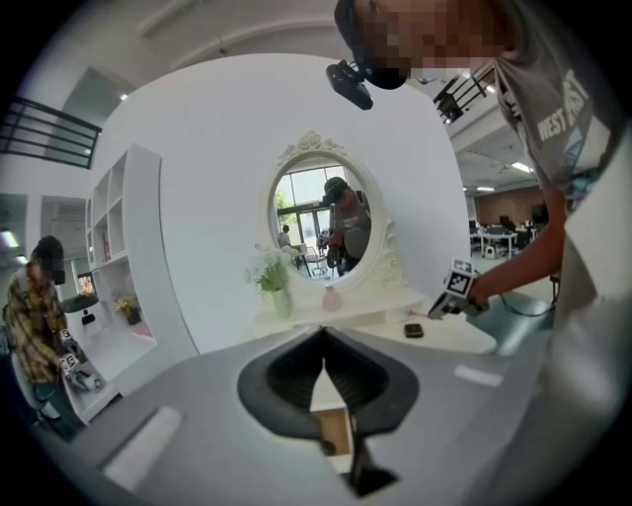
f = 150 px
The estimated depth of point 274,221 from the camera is 65.4 centimetres.
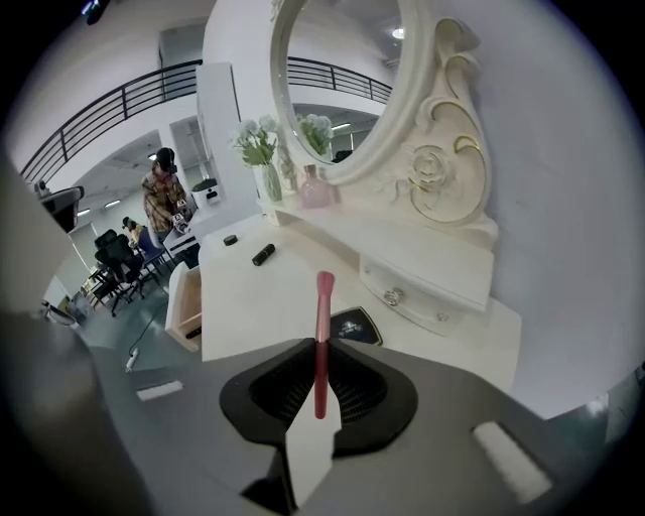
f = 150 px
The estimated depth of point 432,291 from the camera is 14.1 centimetres.
